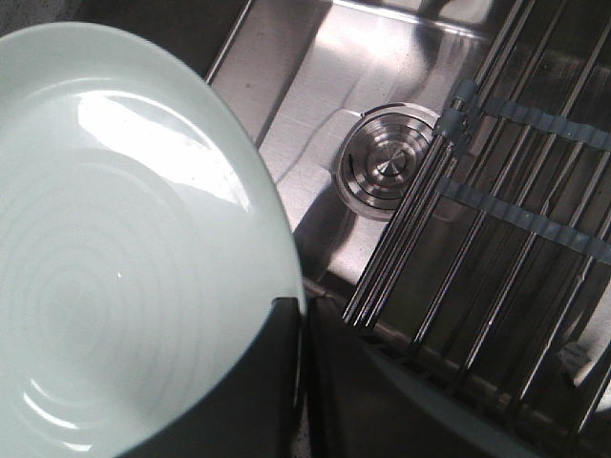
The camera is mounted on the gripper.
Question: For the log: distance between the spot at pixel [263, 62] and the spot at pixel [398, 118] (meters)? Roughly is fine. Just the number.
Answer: 0.20

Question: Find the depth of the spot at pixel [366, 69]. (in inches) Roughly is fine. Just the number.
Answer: 22

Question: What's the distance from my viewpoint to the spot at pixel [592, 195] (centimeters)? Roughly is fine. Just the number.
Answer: 33

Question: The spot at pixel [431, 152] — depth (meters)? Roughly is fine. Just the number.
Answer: 0.33

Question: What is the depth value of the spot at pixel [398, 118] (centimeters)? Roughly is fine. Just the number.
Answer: 54

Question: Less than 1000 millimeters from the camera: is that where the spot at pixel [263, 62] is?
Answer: Yes

